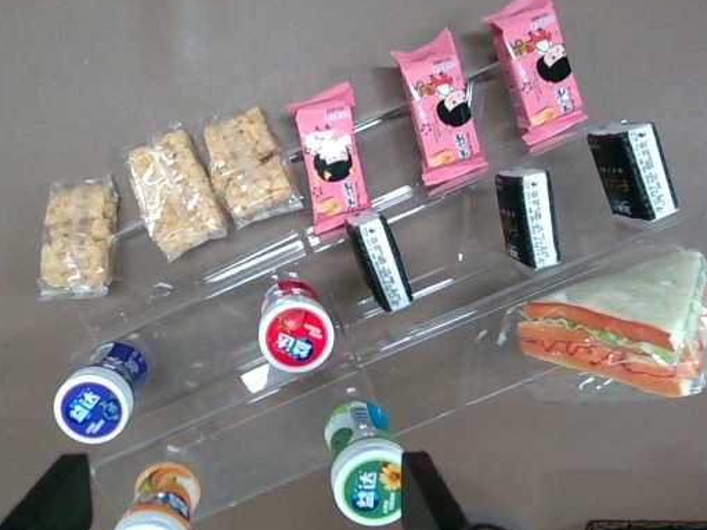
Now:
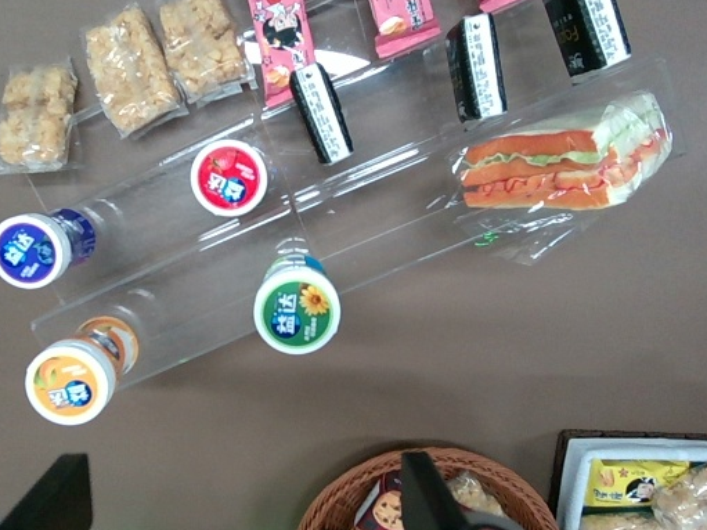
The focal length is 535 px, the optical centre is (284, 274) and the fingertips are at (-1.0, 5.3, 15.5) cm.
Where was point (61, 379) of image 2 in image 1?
out of view
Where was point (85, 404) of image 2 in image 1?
out of view
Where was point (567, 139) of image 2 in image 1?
[640, 329]
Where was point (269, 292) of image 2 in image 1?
[350, 470]
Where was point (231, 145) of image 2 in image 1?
[300, 306]
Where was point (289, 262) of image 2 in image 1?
[363, 431]
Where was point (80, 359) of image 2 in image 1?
out of view
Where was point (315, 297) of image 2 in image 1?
[394, 474]
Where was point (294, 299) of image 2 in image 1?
[374, 476]
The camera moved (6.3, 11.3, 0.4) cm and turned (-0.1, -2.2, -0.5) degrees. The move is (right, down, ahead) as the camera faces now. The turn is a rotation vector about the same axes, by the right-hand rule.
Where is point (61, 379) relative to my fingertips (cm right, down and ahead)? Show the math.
In image 1: out of view, so can't triangulate
Depth by eye ≈ 34.4 cm
Right of the camera = (x − centre x) × depth ÷ focal length = (61 − 284) × 34.4 ÷ 535 = -14.3 cm
Down from the camera = (y − centre y) × depth ÷ focal length = (379 − 274) × 34.4 ÷ 535 = 6.8 cm
Offset = (right, down, depth) − fingertips = (-14.3, 6.8, 34.4) − (-1.0, 5.3, 15.5) = (-13.3, 1.5, 18.9) cm
Is that point where the fingertips would close? no
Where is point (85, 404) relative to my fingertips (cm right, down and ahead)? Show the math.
In image 1: out of view, so can't triangulate
Depth by eye ≈ 34.7 cm
Right of the camera = (x − centre x) × depth ÷ focal length = (85 − 284) × 34.7 ÷ 535 = -12.9 cm
Down from the camera = (y − centre y) × depth ÷ focal length = (404 − 274) × 34.7 ÷ 535 = 8.4 cm
Offset = (right, down, depth) − fingertips = (-12.9, 8.4, 34.7) − (-1.0, 5.3, 15.5) = (-11.9, 3.1, 19.2) cm
Is that point where the fingertips would close? no
